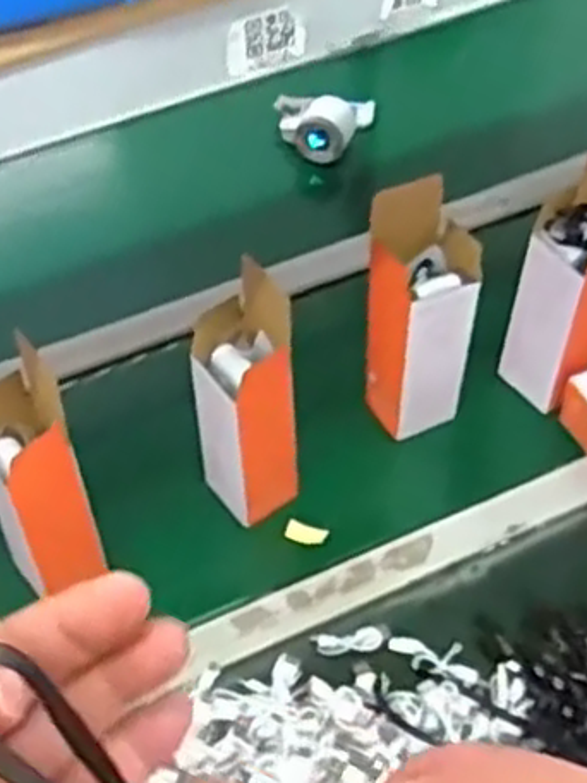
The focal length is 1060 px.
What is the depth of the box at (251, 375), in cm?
85.9
